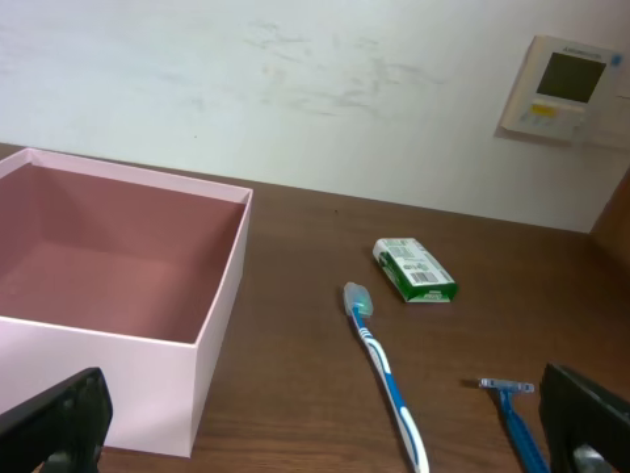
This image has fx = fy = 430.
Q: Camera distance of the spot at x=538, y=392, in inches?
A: 14.0
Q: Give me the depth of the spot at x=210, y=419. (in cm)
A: 27.3
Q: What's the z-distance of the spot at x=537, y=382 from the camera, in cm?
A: 36.8
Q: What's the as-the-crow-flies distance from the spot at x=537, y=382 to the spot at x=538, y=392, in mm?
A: 12
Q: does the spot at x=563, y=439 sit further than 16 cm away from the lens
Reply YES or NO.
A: NO
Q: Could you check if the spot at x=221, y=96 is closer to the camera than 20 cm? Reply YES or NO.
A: NO
